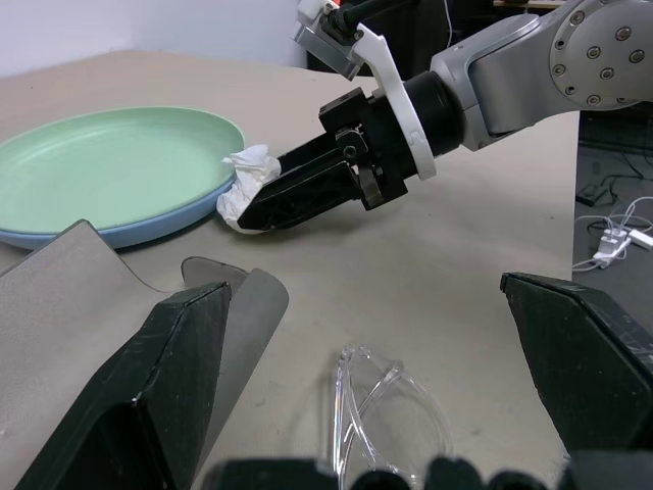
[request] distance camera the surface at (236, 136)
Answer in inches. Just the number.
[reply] 13.8
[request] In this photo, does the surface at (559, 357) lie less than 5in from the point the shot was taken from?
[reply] yep
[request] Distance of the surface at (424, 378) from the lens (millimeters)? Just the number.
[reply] 183
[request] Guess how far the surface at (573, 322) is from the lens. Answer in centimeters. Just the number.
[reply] 7.4
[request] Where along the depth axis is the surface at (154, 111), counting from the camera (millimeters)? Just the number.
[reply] 386
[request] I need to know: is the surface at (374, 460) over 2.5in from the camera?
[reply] yep
